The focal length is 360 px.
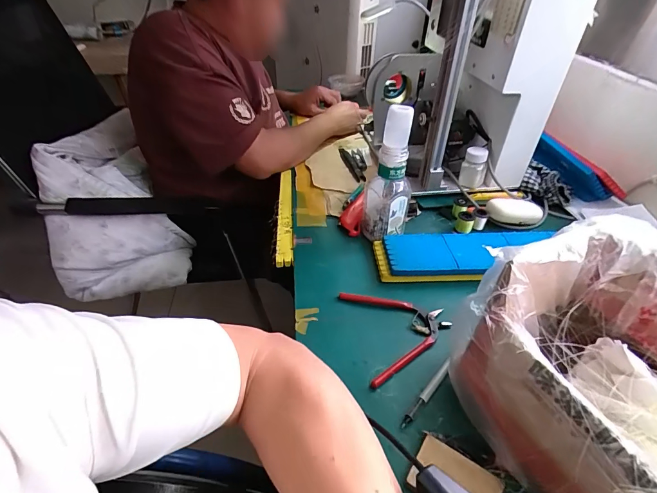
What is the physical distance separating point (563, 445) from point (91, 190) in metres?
0.77

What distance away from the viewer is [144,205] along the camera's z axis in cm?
68.4

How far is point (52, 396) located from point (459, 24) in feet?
2.02

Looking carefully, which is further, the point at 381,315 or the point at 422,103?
the point at 422,103

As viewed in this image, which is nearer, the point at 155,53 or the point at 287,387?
the point at 287,387

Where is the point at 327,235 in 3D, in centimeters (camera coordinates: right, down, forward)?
(-0.2, -1.7, 58.2)

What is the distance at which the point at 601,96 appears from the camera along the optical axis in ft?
2.25

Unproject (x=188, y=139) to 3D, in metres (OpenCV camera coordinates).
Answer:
(-0.250, -0.192, 0.649)

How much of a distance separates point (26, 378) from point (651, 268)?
47.5 centimetres

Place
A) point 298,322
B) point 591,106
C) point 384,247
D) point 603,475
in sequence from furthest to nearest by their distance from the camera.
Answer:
1. point 591,106
2. point 384,247
3. point 298,322
4. point 603,475

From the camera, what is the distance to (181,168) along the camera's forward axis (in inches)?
29.22

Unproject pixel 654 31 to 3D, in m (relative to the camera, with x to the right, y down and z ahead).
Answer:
(0.636, -0.419, 0.705)

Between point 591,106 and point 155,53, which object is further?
point 591,106

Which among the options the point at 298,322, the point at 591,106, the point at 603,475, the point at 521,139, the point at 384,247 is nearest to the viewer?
the point at 603,475

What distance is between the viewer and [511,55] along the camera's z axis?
1.755ft

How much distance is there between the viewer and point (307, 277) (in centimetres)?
50.4

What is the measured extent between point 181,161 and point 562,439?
28.57 inches

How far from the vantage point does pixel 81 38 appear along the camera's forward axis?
130.7 centimetres

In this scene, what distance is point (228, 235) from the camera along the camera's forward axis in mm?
722

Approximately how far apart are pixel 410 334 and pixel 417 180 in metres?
0.36

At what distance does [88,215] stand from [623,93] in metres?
1.01

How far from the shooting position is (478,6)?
1.635ft

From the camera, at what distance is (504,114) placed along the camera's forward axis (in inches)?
23.97
